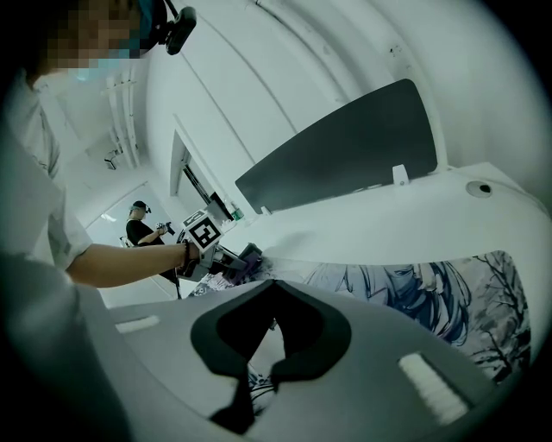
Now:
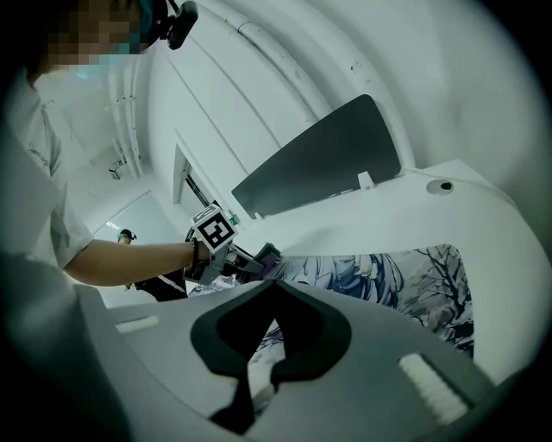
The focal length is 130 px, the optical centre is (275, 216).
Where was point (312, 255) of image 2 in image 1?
[353, 263]
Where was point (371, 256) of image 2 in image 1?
[432, 266]
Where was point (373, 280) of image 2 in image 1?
[440, 296]
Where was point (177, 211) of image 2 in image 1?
[174, 204]
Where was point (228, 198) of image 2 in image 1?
[230, 191]
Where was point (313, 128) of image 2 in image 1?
[346, 108]
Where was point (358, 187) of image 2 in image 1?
[390, 182]
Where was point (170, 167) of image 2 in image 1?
[168, 156]
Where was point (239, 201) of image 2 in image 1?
[243, 194]
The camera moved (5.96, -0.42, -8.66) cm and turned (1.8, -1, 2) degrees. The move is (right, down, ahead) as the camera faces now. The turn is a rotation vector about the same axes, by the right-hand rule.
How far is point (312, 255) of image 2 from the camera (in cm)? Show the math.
Same point in image 1: (353, 263)
Lens distortion: too large to triangulate
Estimated depth ~ 28.8 cm
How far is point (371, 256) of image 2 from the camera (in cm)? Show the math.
Same point in image 1: (432, 266)
Lens distortion: too large to triangulate
Estimated depth ~ 18.9 cm
